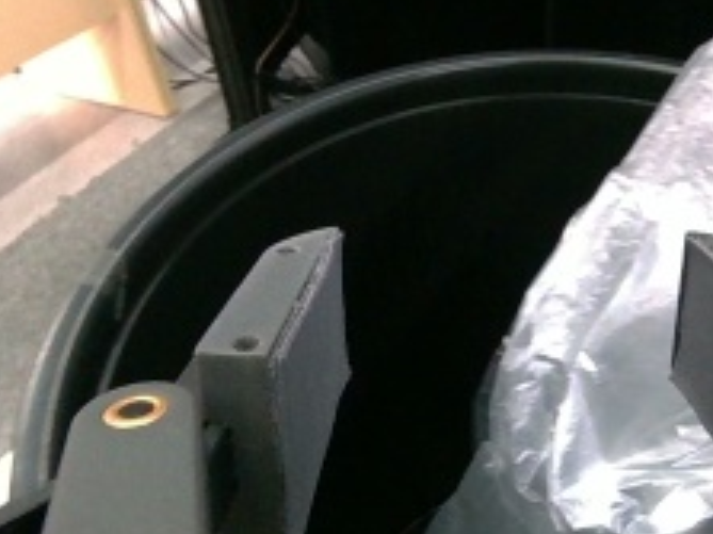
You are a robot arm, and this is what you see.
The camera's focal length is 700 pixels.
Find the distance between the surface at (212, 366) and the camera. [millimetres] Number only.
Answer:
75
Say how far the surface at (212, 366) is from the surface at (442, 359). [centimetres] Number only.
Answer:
23.8
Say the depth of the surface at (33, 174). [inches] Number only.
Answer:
77.5
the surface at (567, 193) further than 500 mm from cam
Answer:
no
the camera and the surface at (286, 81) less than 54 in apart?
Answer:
no
